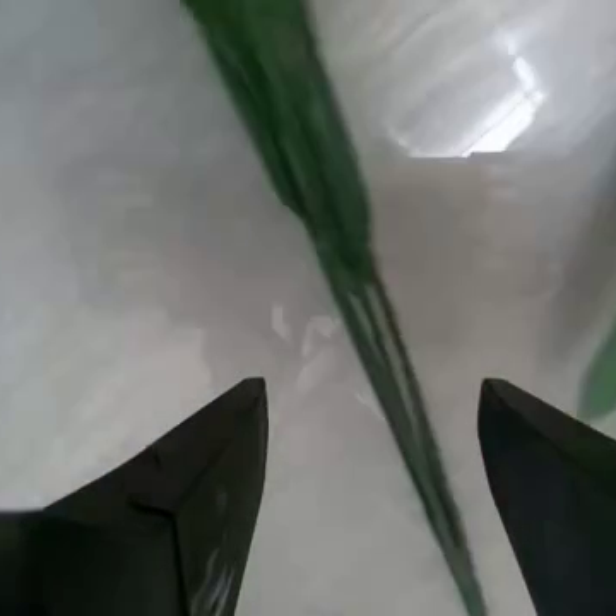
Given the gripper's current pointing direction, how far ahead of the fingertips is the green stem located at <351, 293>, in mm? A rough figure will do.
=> 12 mm
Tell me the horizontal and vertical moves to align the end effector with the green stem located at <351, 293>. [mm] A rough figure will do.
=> left 5 mm / up 19 mm
